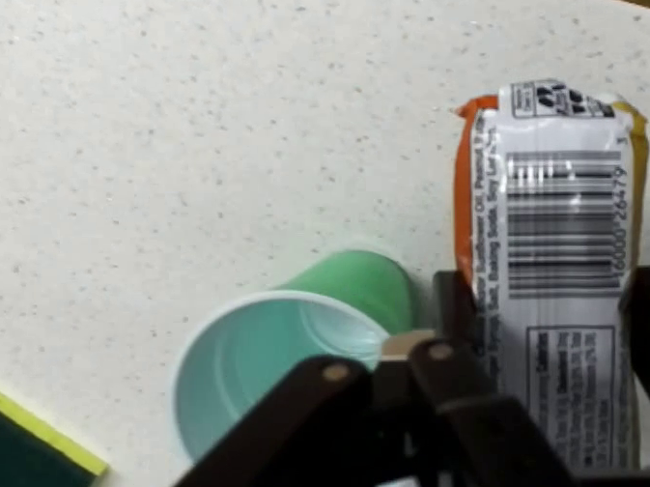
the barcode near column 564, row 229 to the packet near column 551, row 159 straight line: 16 mm
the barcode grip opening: 26 mm
